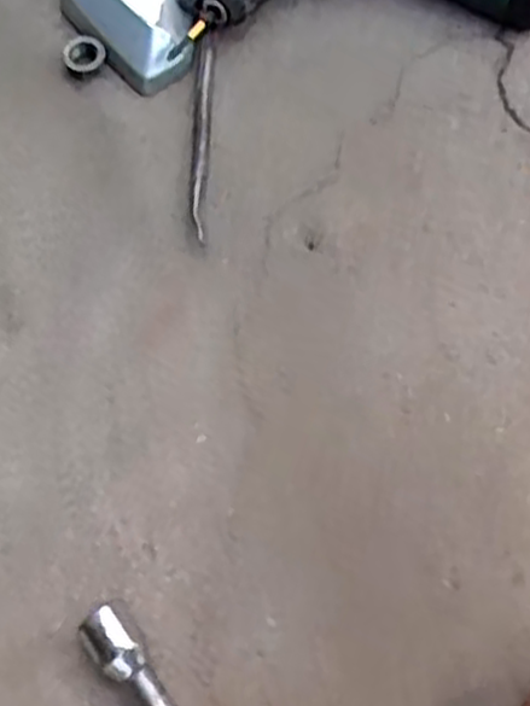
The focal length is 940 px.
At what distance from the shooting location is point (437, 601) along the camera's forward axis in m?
0.515

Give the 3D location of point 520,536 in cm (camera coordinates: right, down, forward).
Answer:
(13.5, 9.6, 52.3)

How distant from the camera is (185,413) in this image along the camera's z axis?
53.0cm

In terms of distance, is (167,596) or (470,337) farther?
(470,337)

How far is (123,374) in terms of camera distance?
0.532 metres

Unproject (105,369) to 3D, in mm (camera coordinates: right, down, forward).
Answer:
(-90, 9, 531)

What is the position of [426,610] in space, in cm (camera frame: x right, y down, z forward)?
(8.4, 13.3, 51.4)

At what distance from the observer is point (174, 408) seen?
53.0 cm

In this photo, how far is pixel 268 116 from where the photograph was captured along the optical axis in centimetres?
57.7

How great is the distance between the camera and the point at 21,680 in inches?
19.13

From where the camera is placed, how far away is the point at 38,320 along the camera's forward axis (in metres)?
0.535

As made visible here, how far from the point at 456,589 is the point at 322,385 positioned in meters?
0.127

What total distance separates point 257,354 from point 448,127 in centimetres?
19.1

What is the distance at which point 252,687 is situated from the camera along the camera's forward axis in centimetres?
49.7

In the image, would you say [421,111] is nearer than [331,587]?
No

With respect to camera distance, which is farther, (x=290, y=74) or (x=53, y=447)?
(x=290, y=74)

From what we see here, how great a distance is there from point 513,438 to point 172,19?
318 mm

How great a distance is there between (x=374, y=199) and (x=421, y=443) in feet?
0.480

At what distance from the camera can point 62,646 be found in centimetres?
49.2

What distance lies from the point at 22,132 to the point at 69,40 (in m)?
0.072

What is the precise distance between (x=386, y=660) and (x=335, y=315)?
18.5 cm
